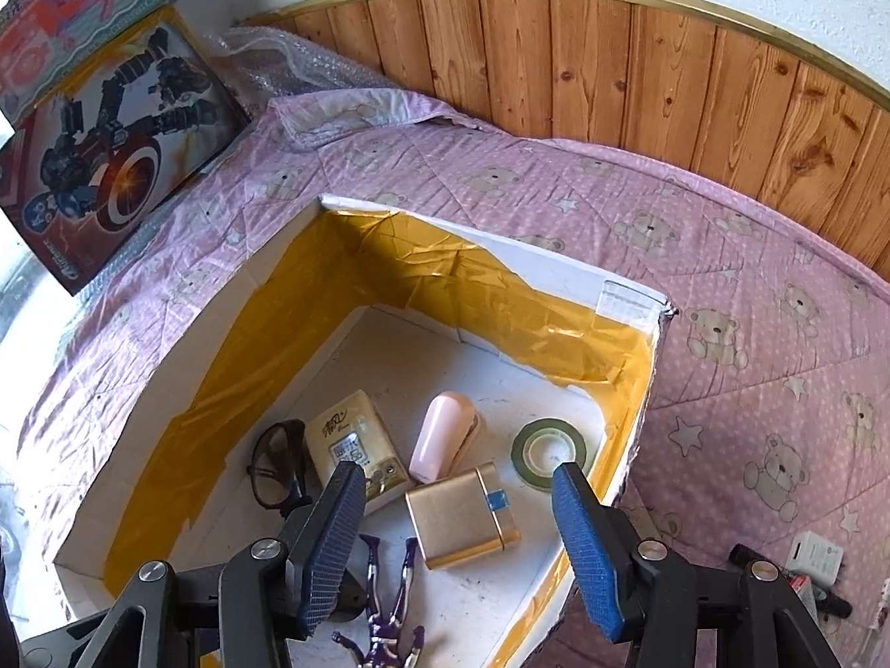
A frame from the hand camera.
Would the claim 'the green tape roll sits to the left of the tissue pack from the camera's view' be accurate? No.
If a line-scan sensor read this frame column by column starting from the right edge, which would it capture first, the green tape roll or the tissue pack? The green tape roll.
